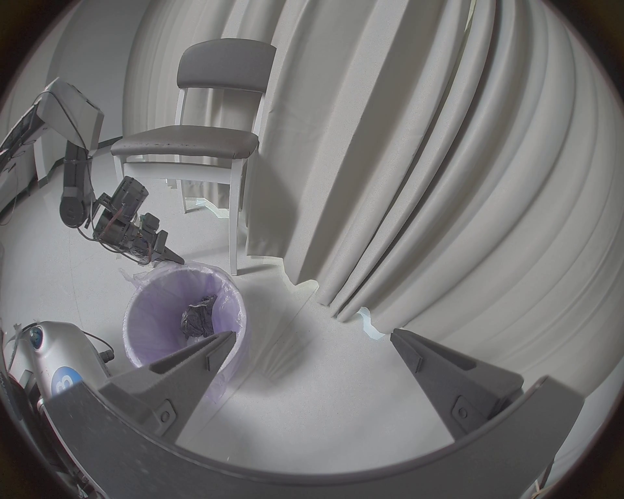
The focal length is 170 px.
The range from the camera to the point at (401, 254) is 0.355 m.
Of the point at (445, 338) and the point at (315, 394), the one sitting further away is the point at (445, 338).
The estimated distance from the point at (445, 338) to the point at (294, 392) is 0.524 m.
The depth of the point at (337, 174) is 0.360 m.
Of the point at (294, 392) and the point at (263, 228), the lower depth value goes to the point at (294, 392).
